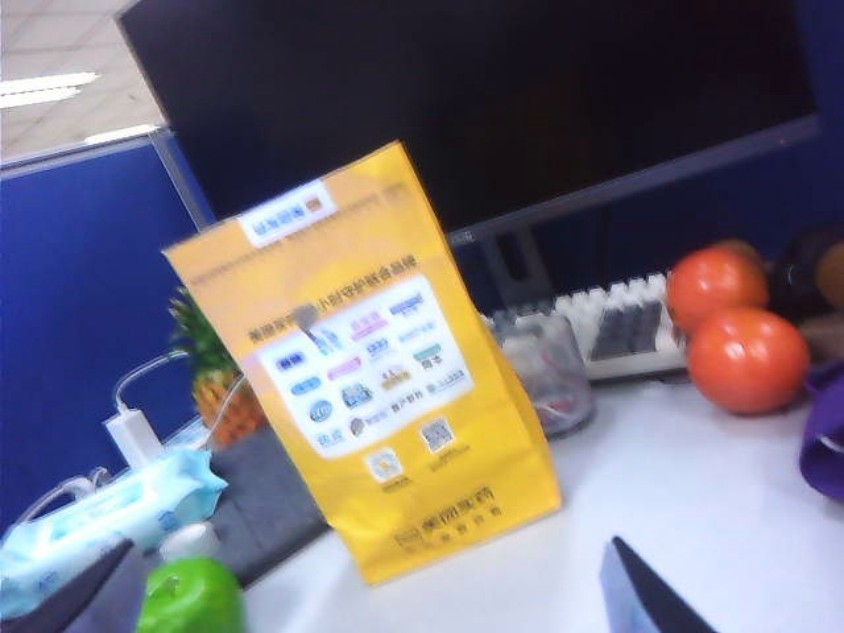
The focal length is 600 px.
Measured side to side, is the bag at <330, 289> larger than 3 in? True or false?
true
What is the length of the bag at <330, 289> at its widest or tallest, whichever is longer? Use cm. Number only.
27.0
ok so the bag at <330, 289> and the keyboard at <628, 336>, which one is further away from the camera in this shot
keyboard
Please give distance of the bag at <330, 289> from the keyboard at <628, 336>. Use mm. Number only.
308
